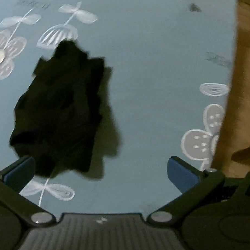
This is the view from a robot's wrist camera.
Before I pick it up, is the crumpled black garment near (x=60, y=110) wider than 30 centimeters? no
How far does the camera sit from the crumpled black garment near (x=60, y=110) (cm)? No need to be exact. The camera is 39 centimeters from the crumpled black garment near (x=60, y=110).
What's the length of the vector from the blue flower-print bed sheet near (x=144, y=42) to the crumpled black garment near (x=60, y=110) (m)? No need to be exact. Roughly 0.28 meters.
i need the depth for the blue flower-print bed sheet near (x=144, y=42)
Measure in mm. 498 millimeters from the camera.
